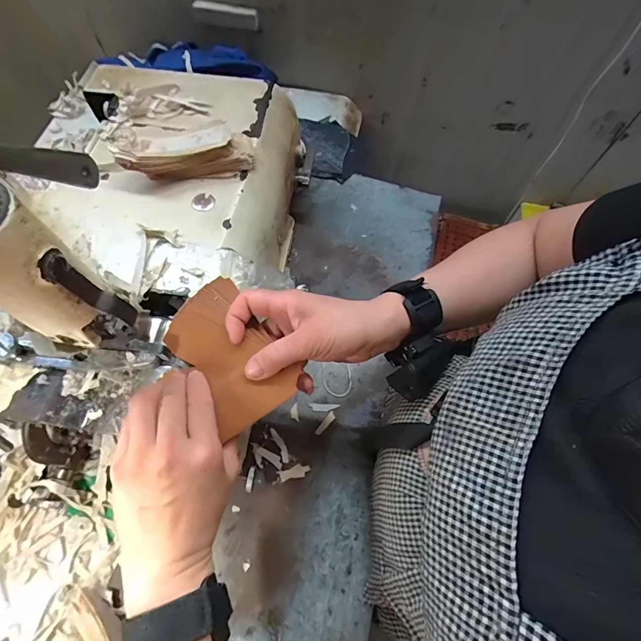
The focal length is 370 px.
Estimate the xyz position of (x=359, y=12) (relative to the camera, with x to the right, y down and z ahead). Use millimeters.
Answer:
(55, -440, 526)

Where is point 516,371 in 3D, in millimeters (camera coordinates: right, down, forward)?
(113, 29, 212)

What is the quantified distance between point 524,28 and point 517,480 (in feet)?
2.098

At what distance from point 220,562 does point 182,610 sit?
0.596ft

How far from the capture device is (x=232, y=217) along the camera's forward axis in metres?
0.381

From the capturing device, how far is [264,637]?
34.5 cm

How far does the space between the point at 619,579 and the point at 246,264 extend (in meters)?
0.341

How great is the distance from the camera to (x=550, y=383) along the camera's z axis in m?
0.194

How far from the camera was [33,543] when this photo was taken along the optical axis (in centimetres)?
35.6

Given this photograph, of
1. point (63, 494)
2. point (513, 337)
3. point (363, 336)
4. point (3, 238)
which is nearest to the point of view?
point (3, 238)

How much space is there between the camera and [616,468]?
0.530 ft

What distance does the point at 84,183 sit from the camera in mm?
242

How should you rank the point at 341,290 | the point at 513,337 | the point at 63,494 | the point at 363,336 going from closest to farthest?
1. the point at 513,337
2. the point at 363,336
3. the point at 63,494
4. the point at 341,290

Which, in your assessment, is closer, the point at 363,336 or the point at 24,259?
the point at 24,259

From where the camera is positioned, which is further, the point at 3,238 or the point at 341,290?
the point at 341,290

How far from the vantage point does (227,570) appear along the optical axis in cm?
36.8

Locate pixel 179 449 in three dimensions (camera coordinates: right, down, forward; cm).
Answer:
(-8.8, 8.1, 23.0)

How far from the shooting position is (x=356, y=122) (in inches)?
25.56

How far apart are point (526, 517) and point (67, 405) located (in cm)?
32.7

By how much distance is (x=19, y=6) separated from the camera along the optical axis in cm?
66.7

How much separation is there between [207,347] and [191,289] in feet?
0.225

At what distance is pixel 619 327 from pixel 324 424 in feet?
1.016

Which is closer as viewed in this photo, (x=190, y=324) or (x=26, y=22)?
(x=190, y=324)
